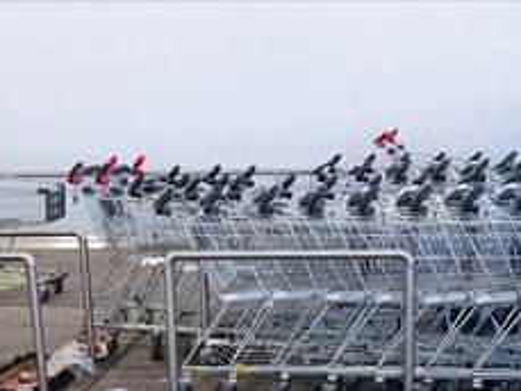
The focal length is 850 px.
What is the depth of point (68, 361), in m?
5.059
